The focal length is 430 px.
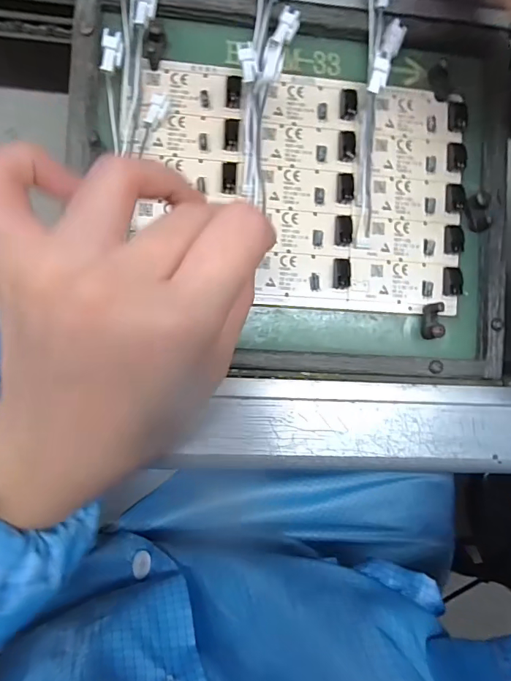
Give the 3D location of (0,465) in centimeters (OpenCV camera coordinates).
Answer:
(-8.9, 4.4, 14.8)

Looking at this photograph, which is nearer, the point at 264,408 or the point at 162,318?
the point at 162,318

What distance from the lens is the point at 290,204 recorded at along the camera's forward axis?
9.45 inches

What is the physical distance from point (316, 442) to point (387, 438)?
0.130ft

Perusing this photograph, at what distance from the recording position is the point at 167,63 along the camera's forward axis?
23.5cm

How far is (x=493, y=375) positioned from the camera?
0.243m

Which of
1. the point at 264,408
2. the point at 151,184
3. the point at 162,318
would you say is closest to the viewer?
the point at 162,318

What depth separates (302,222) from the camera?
0.790 feet

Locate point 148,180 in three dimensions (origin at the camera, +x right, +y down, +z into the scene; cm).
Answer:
(-3.8, -5.6, 15.0)

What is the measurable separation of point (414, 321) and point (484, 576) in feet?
1.815

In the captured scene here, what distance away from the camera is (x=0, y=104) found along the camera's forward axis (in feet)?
1.060

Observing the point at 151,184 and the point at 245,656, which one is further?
the point at 245,656

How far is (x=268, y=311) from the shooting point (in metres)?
0.238

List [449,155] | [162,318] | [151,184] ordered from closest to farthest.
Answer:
[162,318]
[151,184]
[449,155]

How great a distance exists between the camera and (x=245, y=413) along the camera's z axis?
0.223 metres

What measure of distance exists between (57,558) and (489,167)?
0.965 ft

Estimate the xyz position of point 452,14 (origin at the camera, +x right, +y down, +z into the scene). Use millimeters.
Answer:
(112, -186, 247)

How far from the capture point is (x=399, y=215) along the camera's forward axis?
248mm

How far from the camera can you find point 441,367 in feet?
0.777

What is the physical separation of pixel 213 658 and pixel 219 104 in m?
0.311

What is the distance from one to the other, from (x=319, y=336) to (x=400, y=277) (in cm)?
5.9

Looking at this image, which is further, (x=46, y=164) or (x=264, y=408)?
(x=264, y=408)

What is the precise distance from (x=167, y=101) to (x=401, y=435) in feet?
0.721
